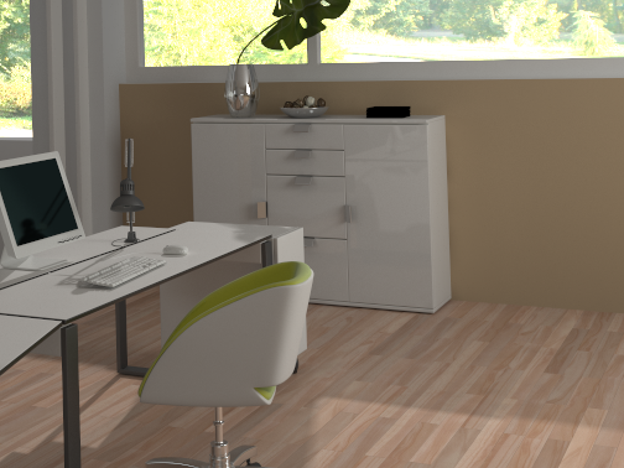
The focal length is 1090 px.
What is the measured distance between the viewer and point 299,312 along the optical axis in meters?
3.60

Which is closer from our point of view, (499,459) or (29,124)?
(499,459)

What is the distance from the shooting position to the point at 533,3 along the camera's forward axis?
20.8 ft

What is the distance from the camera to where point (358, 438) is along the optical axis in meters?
4.53

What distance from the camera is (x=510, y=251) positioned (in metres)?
6.56

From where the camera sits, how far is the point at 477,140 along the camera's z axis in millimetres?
6510

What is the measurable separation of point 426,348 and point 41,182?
7.41ft

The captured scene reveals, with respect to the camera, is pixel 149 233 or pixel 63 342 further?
pixel 149 233

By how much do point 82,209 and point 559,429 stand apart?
377 cm

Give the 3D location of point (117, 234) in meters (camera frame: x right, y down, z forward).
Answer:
(-0.90, 0.01, 5.09)

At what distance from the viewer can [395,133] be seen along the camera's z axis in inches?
248

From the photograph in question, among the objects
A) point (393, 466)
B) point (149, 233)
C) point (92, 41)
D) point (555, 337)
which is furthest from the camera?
point (92, 41)

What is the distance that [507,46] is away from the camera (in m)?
6.45

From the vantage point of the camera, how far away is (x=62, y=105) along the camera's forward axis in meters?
6.91

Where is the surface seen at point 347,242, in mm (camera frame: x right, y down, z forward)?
(203, 40, 6524)

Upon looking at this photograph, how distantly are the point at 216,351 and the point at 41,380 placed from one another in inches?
79.1

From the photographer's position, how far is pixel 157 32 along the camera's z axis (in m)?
7.32

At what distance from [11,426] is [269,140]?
2534 mm

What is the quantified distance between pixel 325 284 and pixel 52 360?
1.74 m

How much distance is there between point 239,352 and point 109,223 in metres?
4.01

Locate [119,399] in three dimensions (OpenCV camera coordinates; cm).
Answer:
(-86, 72, 503)

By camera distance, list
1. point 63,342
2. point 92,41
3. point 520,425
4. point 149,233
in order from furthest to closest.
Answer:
point 92,41 > point 149,233 > point 520,425 > point 63,342

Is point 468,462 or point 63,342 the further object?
point 468,462
